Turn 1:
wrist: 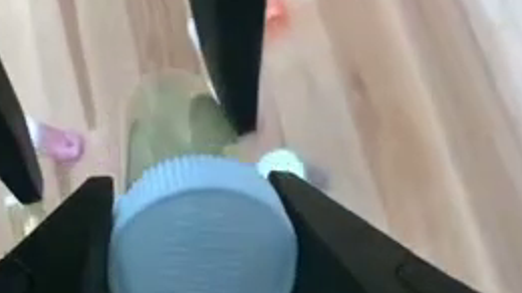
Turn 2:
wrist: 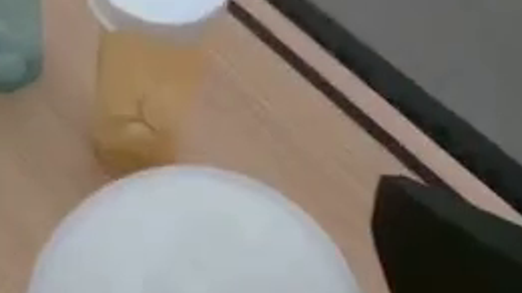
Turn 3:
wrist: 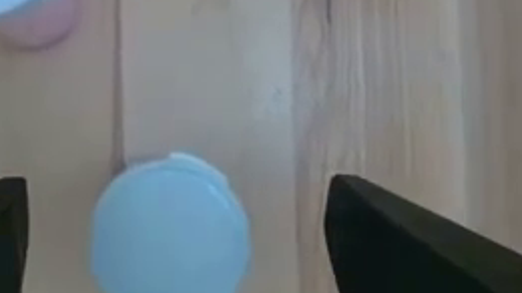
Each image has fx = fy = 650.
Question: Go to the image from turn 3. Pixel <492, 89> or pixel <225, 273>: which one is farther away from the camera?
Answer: Pixel <492, 89>

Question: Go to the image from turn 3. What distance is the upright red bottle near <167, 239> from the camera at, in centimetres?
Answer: ~10 cm

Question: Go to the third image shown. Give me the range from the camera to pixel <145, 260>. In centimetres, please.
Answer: ~10 cm

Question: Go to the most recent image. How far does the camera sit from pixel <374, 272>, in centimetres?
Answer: ~10 cm

